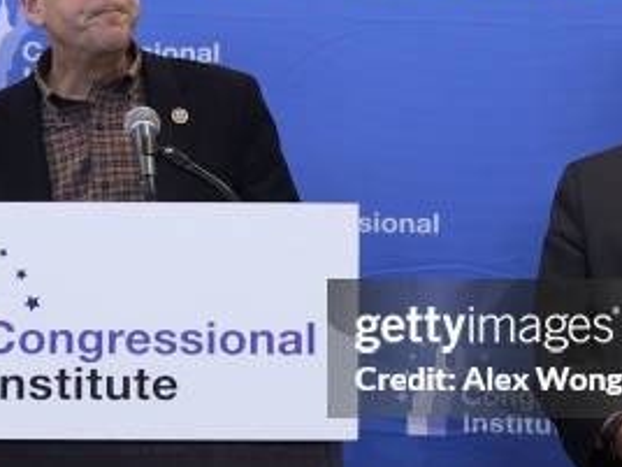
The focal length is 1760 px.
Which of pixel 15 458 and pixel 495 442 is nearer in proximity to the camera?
pixel 15 458

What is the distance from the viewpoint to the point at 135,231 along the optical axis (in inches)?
93.4

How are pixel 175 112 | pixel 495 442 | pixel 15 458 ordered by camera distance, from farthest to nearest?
pixel 495 442, pixel 175 112, pixel 15 458

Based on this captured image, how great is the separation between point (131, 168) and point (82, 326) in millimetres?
1179

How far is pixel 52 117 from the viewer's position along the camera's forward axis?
3.63 meters

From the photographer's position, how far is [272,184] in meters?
3.53

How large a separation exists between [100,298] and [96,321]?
0.11ft

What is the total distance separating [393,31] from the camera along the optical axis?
14.0 feet

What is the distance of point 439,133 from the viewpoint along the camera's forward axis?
426 centimetres

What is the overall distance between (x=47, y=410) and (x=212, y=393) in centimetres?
22

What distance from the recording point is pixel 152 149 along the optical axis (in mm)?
2642

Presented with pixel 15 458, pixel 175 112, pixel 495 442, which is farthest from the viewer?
pixel 495 442

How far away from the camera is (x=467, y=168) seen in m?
4.25

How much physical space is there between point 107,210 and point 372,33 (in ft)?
6.51

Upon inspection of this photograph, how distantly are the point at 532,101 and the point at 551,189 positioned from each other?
22 centimetres

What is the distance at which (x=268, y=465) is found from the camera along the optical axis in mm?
2355

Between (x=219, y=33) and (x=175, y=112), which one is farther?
(x=219, y=33)

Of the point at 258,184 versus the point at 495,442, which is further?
the point at 495,442

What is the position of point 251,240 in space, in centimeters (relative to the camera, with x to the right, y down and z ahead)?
(-8, 1, 239)

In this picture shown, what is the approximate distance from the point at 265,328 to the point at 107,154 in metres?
1.24

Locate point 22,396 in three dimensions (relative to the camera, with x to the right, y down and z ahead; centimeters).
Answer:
(-39, 22, 234)

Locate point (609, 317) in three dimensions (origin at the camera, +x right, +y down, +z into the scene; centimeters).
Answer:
(59, 16, 350)

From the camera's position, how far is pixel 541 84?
4.26 m
